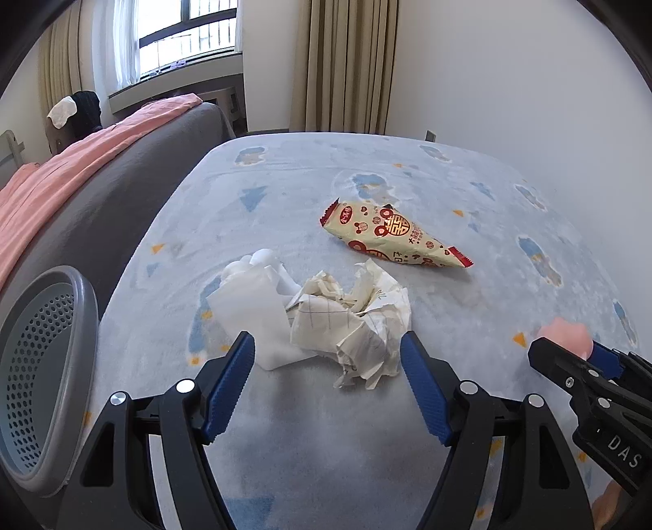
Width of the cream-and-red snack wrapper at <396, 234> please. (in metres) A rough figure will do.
around 0.04 m
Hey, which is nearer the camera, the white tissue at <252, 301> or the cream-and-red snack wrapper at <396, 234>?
the white tissue
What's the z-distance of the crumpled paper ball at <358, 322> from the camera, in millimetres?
around 107 mm
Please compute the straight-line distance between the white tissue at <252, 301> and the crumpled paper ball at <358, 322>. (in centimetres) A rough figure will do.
around 6 cm
